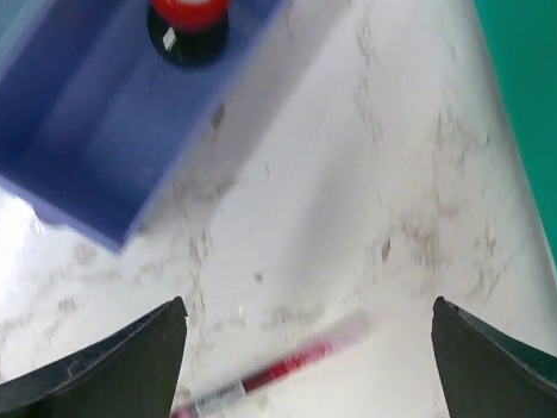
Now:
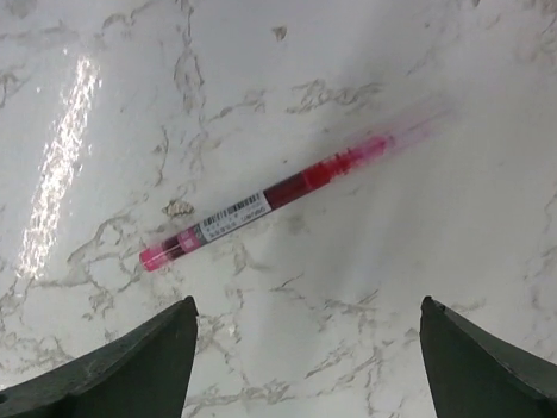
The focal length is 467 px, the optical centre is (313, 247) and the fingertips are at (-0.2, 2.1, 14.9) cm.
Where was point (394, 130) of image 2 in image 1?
[331, 339]
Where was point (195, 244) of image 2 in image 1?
out of view
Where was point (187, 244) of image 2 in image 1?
[184, 417]
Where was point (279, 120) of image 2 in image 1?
[254, 332]
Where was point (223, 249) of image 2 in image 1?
out of view
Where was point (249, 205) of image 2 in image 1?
[231, 390]
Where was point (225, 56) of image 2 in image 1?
[221, 291]
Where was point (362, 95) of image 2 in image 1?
[311, 316]
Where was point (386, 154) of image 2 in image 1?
[326, 355]
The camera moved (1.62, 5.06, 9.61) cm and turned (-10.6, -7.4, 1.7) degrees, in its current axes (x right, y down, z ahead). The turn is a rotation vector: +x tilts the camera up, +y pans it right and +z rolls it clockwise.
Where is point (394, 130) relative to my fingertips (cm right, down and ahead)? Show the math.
Match in image 1: (331, 339)
Lens distortion: small
With the camera's turn undone = (331, 339) rotated by (10.6, 7.4, -1.7) degrees = (393, 251)
Disparity in y = 251 - 130 = 121 px
Pixels from centre = 251 - 247 = 4 px
Depth = (focal length * move down - pixels from centre * move ahead) / disparity = (467 * 5.06 - 4 * 9.61) / 121 = (2363.02 - 38.44) / 121 = 2324.58 / 121 = 19.2 cm
Right of the camera = (x - centre x) * depth / focal length = (394 - 313) * 19.2 / 467 = 3.3 cm
Down from the camera = (y - centre y) * depth / focal length = (130 - 247) * 19.2 / 467 = -4.8 cm
From the fingertips = (right, down, depth) - fingertips = (3.3, -4.8, 19.2) - (-0.2, 2.1, 14.9) = (3.5, -6.9, 4.3) cm
Is that point where the fingertips would close? no
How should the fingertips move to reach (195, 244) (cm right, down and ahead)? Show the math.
Match in image 1: out of view, so can't triangulate
Depth by eye ≈ 19.3 cm
Right of the camera = (x - centre x) * depth / focal length = (195 - 313) * 19.3 / 467 = -4.9 cm
Down from the camera = (y - centre y) * depth / focal length = (244 - 247) * 19.3 / 467 = -0.1 cm
From the fingertips = (right, down, depth) - fingertips = (-4.9, -0.1, 19.3) - (-0.2, 2.1, 14.9) = (-4.7, -2.2, 4.4) cm
Is that point where the fingertips would close? no
